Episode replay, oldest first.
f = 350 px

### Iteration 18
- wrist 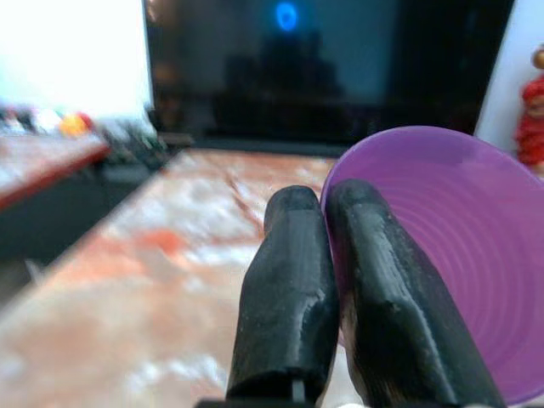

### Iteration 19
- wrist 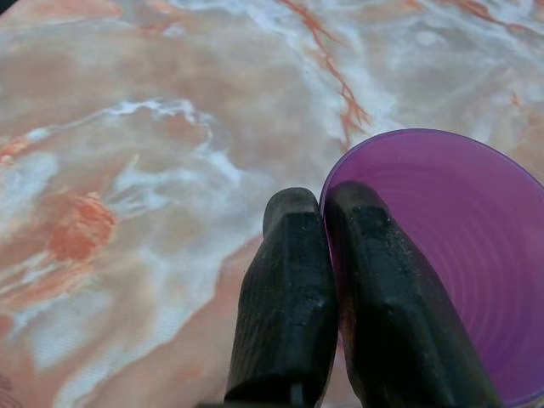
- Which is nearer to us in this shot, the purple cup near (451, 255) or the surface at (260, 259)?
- the surface at (260, 259)
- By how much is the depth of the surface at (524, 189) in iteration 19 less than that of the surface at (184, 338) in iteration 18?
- 173 mm
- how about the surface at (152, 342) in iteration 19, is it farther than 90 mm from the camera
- yes
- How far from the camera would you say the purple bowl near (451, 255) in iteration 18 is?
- ~127 mm
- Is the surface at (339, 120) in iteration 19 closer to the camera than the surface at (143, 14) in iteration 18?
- yes
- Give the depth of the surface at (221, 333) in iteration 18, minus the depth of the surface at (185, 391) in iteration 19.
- 129 mm
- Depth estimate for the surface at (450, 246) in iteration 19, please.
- ~132 mm
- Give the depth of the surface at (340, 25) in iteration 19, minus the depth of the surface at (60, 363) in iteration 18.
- 74 mm
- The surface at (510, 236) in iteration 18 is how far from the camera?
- ~112 mm
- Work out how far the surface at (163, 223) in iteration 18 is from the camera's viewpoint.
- ~451 mm
